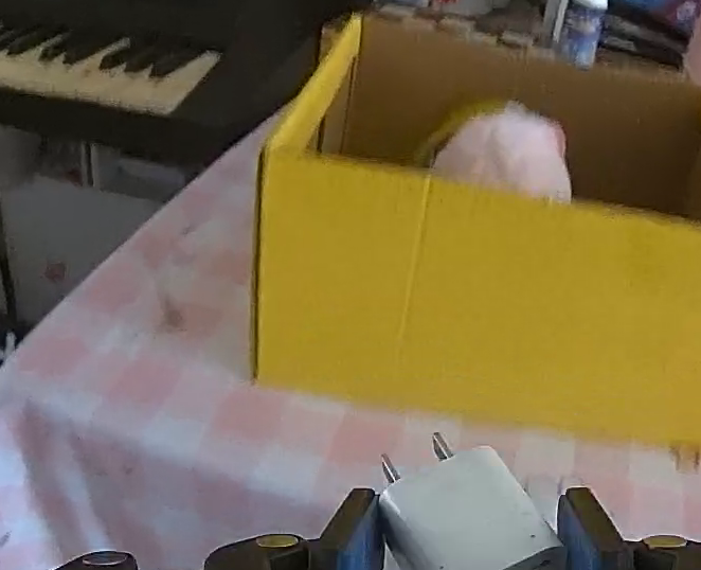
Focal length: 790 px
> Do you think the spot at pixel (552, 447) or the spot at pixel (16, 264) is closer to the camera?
That's the spot at pixel (552, 447).
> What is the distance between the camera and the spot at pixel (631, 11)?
It's about 757 mm away.
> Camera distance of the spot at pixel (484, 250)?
I'd estimate 302 mm.
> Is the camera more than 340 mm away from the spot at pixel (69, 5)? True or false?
true
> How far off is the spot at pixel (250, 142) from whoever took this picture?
About 565 mm from the camera.
